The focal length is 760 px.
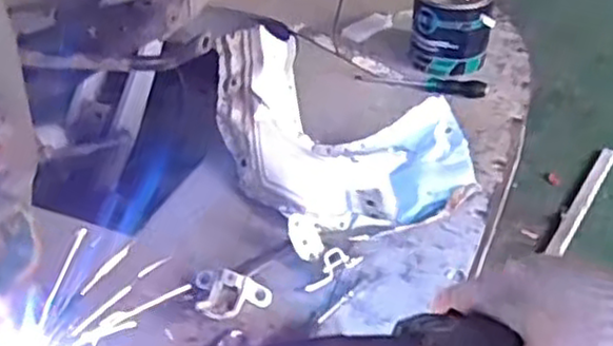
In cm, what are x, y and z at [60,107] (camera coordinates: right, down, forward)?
(-57.0, -15.3, 174.0)

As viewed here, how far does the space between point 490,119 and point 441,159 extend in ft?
0.819

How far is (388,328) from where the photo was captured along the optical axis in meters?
1.028

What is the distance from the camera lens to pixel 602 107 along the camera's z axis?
238.5 centimetres

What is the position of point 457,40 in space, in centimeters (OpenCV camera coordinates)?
(29.8, -26.1, 151.0)

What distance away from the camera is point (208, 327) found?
1.009m

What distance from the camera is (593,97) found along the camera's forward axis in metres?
2.438

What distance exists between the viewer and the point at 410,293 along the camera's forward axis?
107.6 centimetres

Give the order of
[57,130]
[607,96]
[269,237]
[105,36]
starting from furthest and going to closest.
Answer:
[607,96] → [57,130] → [269,237] → [105,36]

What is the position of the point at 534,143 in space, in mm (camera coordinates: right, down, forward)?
(646, -82, 2179)

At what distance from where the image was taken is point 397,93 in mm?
1477

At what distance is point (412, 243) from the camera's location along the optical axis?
45.17 inches

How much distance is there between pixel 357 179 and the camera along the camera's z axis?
1215 mm

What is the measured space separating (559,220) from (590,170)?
0.752 feet

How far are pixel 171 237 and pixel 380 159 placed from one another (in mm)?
360

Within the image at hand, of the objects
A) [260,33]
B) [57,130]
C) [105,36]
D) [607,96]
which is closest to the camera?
[105,36]

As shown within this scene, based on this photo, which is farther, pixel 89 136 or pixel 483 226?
pixel 89 136

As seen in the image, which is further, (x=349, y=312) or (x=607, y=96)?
(x=607, y=96)

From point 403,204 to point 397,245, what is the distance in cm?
7.6

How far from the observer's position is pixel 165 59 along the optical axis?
0.957 m

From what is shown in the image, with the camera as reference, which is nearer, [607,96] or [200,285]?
[200,285]

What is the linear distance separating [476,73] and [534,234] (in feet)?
1.842

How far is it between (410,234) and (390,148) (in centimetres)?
17.0
